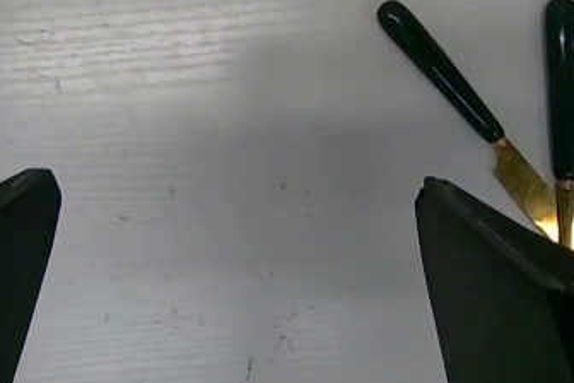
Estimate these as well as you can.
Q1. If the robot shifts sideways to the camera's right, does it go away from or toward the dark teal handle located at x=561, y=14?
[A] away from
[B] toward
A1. B

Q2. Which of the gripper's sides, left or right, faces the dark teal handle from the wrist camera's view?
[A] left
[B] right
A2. B

